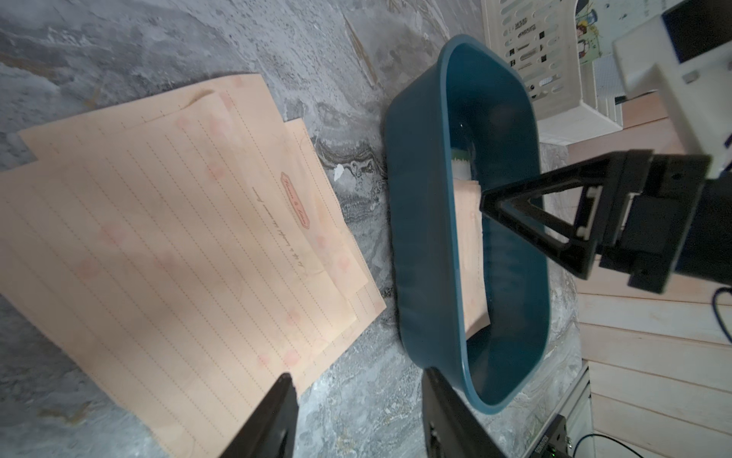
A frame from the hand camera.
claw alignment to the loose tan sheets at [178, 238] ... Left: 86 millimetres and up: 31 millimetres
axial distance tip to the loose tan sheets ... 46 millimetres
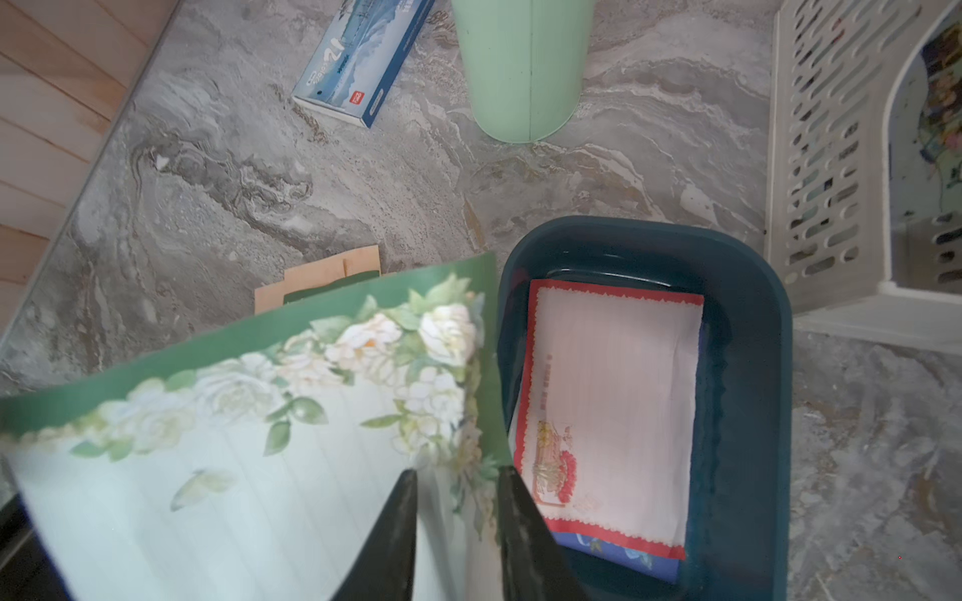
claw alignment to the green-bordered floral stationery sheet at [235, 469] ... Left: 66 millimetres and up: 3 millimetres
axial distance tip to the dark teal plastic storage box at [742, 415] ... 93 millimetres
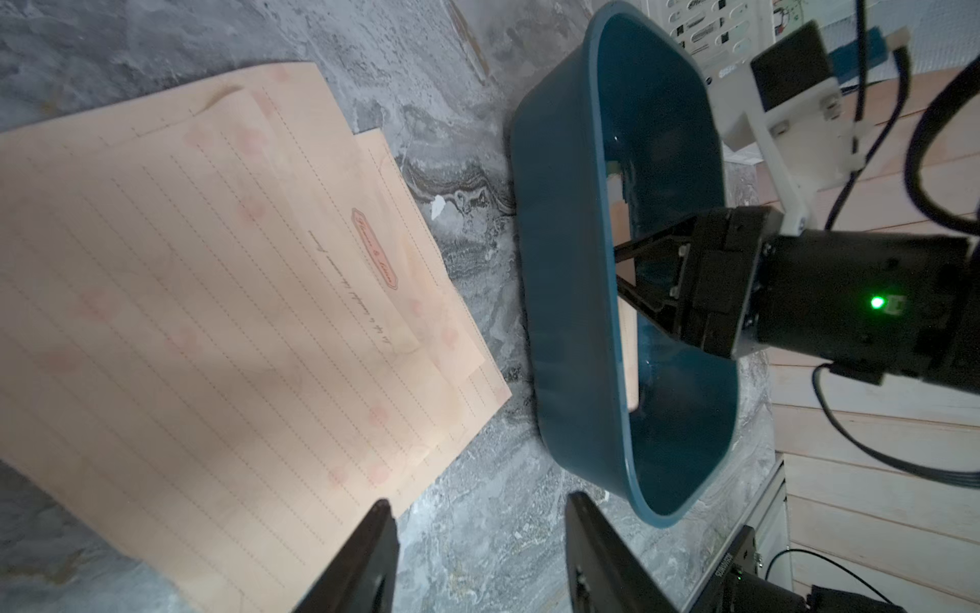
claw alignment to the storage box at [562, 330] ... Right: 40 millimetres and up: 3 millimetres
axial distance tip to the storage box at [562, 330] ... 88 millimetres
